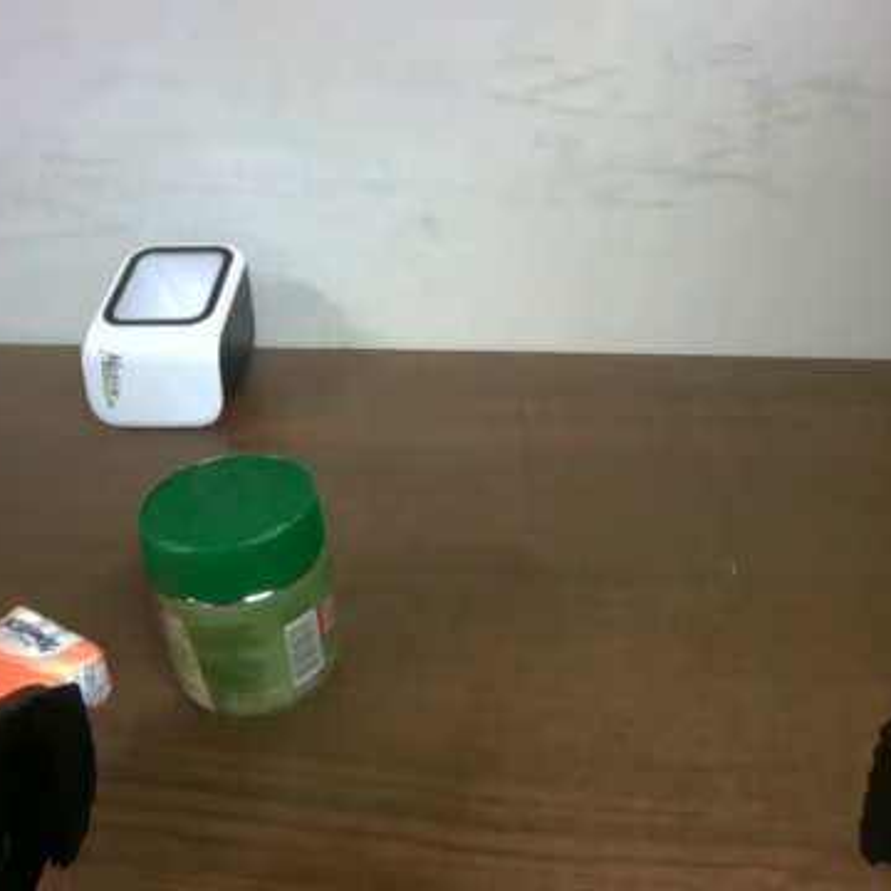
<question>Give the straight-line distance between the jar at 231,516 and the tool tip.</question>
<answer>21.3 centimeters</answer>
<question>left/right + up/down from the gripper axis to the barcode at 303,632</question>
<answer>left: 6.3 centimeters, then down: 12.0 centimeters</answer>
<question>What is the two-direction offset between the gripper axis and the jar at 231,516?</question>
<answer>left: 8.7 centimeters, then down: 7.3 centimeters</answer>
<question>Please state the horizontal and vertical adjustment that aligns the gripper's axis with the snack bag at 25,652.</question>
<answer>left: 17.1 centimeters, then down: 12.9 centimeters</answer>
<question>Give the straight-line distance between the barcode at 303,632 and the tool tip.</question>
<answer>22.1 centimeters</answer>
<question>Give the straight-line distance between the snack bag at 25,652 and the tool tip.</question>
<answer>27.5 centimeters</answer>
